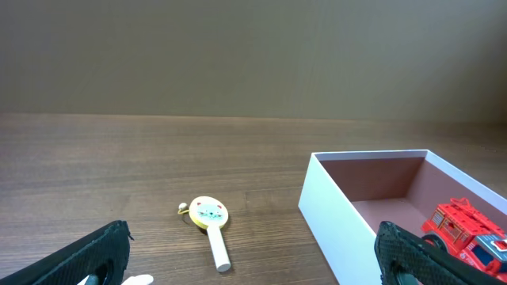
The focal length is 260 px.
Whether the white container @ x=368, y=187 is to the gripper's right. Answer in JSON.
=> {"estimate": true}
how far ahead along the gripper direction is the red plastic toy truck @ x=460, y=230
I need it in cm. Answer in JSON.
=> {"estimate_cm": 13.4}
Looking at this frame, should the TCP go left to align with the red plastic toy truck @ x=460, y=230? Answer in JSON.
=> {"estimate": false}
Along the approach axis only, how far from the fingertips to the white container @ x=368, y=187? I need it in cm. Answer in JSON.
=> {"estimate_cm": 24.2}
